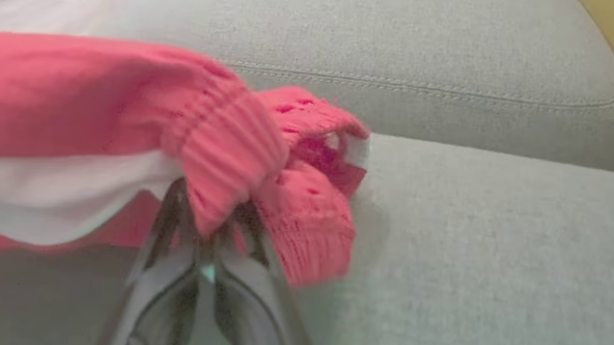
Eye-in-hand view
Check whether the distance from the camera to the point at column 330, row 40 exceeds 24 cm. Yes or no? Yes
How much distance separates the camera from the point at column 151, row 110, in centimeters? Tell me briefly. 9.2 cm or so.
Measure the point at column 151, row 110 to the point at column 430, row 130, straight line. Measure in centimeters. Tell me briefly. approx 39.8 cm
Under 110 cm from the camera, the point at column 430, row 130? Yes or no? Yes
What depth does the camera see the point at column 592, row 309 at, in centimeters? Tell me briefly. That's 21.1 cm.
